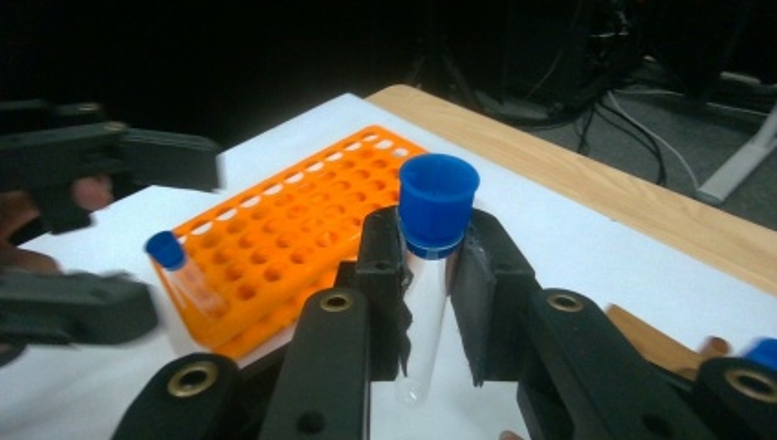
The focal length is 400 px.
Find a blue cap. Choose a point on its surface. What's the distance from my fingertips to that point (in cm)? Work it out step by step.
Where the fingertips would meet: pixel (419, 242), depth ≈ 11.2 cm
Blue cap: pixel (438, 178), depth ≈ 6.8 cm
Forward = object depth − fingertip depth = 6.8 − 11.2 = -4.4 cm
Right of the fingertips ≈ 0.0 cm
Down from the fingertips ≈ -1.3 cm
Distance = √(forward² + right² + down²) = √((-4.4)² + 0.0² + (-1.3)²) = 4.6 cm
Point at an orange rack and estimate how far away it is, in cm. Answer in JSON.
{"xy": [268, 242], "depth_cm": 30.5}
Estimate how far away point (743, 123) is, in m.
1.471
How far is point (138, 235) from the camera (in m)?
0.404
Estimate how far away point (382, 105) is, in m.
0.589
